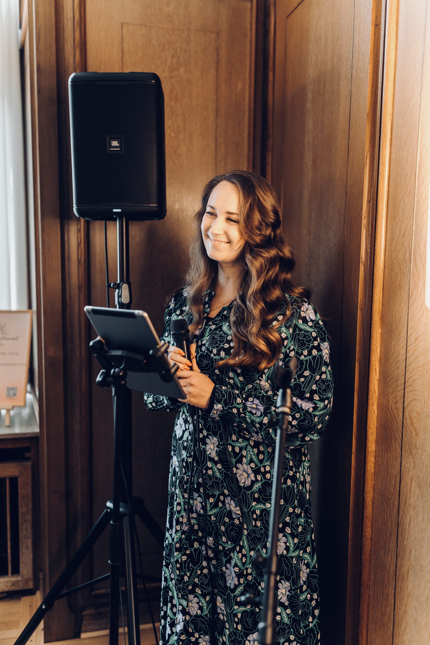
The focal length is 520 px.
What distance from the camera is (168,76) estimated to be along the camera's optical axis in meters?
2.04

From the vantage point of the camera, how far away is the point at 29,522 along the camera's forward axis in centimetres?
223

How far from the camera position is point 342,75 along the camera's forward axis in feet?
5.16

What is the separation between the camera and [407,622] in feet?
4.36

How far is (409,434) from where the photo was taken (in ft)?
4.34

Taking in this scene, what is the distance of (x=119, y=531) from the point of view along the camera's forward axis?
52.6 inches

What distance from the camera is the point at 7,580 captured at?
226 centimetres

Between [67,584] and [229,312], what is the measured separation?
53.0 inches

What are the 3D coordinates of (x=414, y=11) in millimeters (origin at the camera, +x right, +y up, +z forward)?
(484, 753, 1266)

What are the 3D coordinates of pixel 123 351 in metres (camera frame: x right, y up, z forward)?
(-0.22, -0.07, 1.22)

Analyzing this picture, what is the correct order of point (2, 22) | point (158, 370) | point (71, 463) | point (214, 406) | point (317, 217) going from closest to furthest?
point (158, 370)
point (214, 406)
point (317, 217)
point (71, 463)
point (2, 22)

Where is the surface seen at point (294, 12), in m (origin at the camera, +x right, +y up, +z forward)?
(0.29, 1.13, 1.91)

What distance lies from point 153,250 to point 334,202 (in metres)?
0.79

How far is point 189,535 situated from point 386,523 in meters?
0.56

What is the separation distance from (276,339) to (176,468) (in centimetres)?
53

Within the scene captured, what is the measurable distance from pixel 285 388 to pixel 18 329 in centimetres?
175

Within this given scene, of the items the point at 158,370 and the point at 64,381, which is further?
the point at 64,381

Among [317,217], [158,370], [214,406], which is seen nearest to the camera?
[158,370]

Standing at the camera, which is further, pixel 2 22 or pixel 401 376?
pixel 2 22

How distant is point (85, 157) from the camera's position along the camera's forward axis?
1665 millimetres

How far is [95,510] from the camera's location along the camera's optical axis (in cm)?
211

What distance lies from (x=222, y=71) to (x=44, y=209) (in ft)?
2.93
